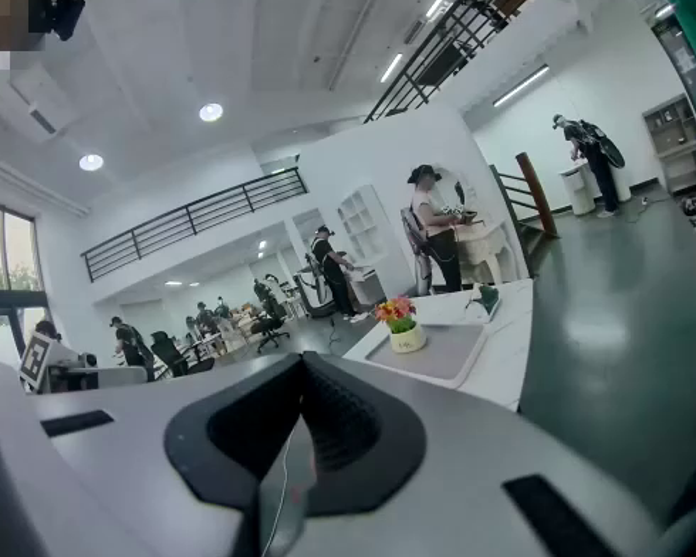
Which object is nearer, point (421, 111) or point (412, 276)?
point (421, 111)

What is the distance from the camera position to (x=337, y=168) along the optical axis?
3.720 m

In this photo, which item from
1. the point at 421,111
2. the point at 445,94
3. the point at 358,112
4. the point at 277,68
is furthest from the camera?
the point at 358,112

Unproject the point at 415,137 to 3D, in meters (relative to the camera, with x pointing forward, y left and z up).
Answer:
(2.204, -0.856, 1.618)

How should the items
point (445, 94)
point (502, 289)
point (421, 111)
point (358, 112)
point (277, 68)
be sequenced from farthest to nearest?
point (358, 112), point (277, 68), point (445, 94), point (421, 111), point (502, 289)

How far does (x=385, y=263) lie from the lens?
327.2 cm

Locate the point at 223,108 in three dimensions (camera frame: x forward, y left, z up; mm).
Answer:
(3989, 3158, 4496)

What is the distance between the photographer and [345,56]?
417.2 centimetres

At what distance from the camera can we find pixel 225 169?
437.5 centimetres

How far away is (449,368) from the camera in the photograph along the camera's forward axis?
60.1 centimetres

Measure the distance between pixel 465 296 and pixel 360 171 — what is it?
2.935m

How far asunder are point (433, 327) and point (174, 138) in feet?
21.248

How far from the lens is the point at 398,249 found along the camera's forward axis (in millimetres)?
3365

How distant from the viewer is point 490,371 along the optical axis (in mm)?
535

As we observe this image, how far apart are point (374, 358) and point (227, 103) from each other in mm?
6707

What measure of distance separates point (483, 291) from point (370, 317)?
107.11 inches

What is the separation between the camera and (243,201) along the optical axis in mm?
4519

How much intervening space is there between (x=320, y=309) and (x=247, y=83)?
581.7 cm

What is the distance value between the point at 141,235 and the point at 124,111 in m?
2.920

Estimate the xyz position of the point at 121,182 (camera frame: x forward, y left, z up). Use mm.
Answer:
(3102, 5450, 2208)

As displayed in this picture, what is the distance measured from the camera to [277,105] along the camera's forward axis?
15.714ft

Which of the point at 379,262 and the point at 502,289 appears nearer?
the point at 502,289

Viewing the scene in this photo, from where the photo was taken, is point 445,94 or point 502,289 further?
point 445,94
